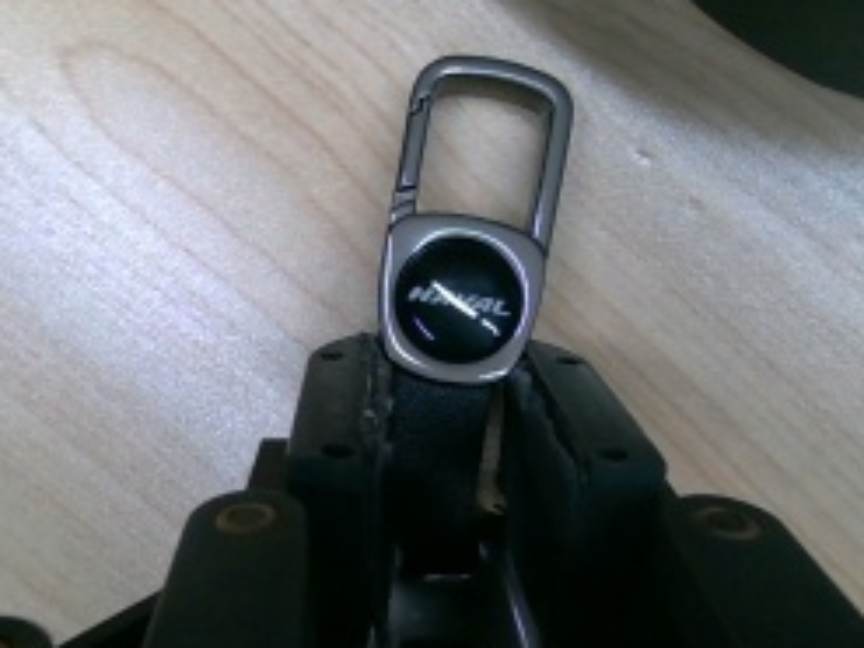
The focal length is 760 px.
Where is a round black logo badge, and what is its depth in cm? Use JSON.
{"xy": [456, 295], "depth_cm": 8.6}
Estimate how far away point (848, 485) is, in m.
0.110
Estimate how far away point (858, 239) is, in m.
0.104
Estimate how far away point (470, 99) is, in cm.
10.5
